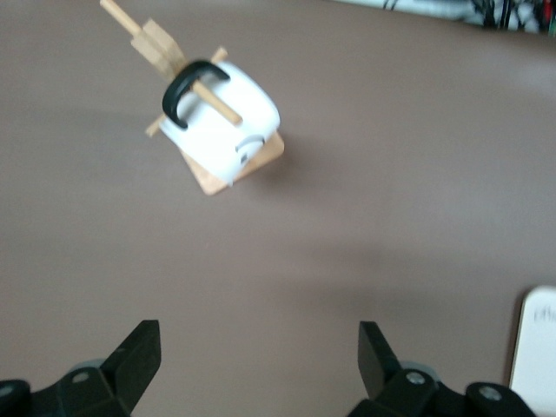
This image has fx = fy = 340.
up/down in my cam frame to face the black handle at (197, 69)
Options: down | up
up
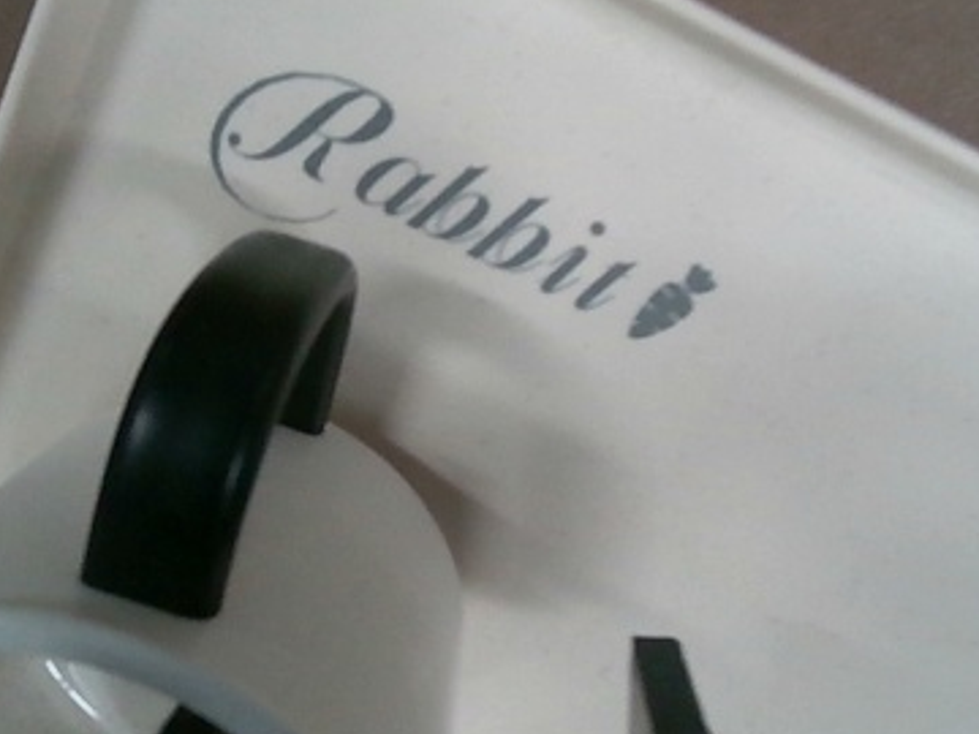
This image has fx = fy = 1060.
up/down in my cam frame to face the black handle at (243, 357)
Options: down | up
up
